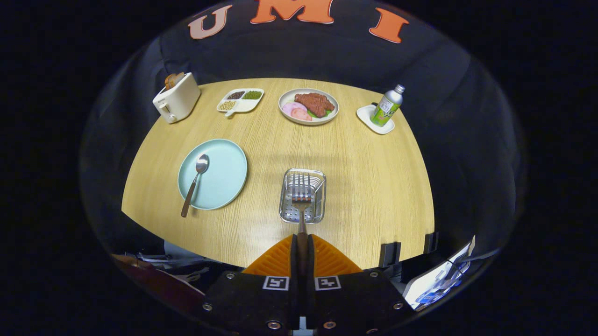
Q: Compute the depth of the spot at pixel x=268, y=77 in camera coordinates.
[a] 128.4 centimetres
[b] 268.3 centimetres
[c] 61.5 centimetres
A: c
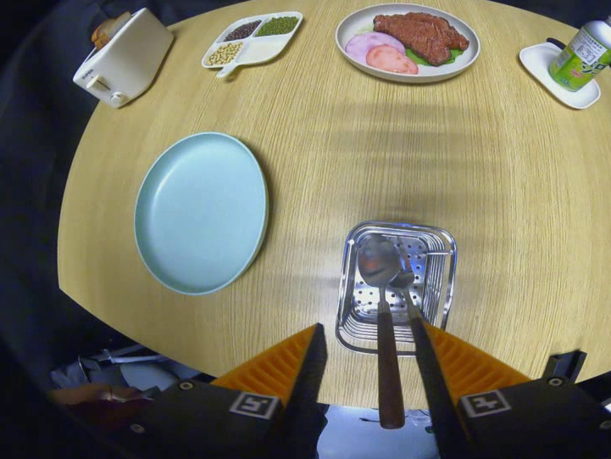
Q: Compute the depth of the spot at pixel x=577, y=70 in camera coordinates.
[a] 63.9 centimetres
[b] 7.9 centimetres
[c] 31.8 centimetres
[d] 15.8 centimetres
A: d
